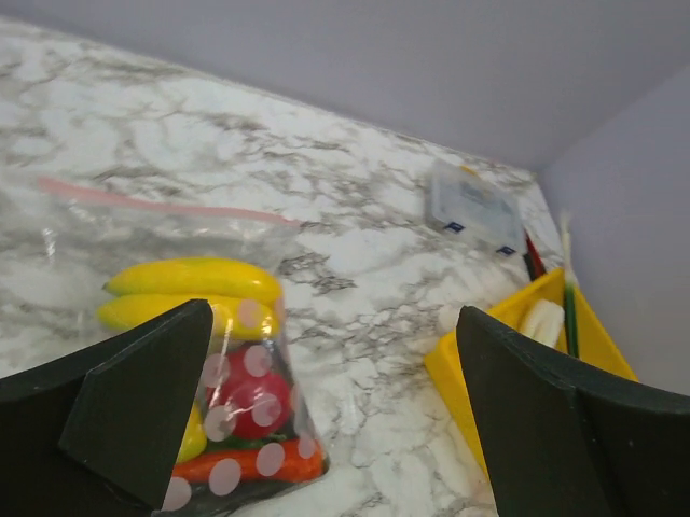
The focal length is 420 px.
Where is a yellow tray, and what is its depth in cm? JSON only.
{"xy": [599, 352], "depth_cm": 73.9}
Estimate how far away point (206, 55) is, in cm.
61.6
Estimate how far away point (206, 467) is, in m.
0.313
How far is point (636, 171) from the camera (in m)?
0.832
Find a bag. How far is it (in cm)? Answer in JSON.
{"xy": [97, 263], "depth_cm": 44.0}
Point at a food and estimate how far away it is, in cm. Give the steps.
Location: (211, 275)
Edges: (120, 272), (279, 284)
Apparent span = sqrt((279 - 120)^2 + (284 - 272)^2) = 159 px
Actual span: about 14.0 cm
Distance = focal length * actual span / apparent span = 420 * 14.0 / 159 = 37.0 cm
